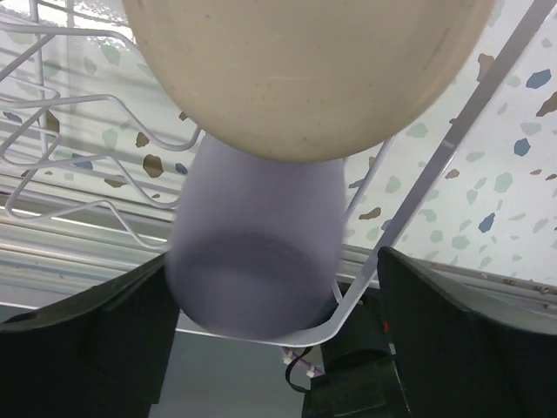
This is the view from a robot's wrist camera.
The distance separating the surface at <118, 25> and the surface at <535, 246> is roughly 0.388 m.
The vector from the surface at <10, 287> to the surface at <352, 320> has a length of 0.310 m.
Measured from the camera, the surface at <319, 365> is 0.304 m away.
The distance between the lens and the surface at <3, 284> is 0.303 m.
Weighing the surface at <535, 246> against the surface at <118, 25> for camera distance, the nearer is the surface at <118, 25>.
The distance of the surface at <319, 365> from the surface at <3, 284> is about 0.293 m.
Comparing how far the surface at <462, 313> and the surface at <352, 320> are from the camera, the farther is the surface at <352, 320>.
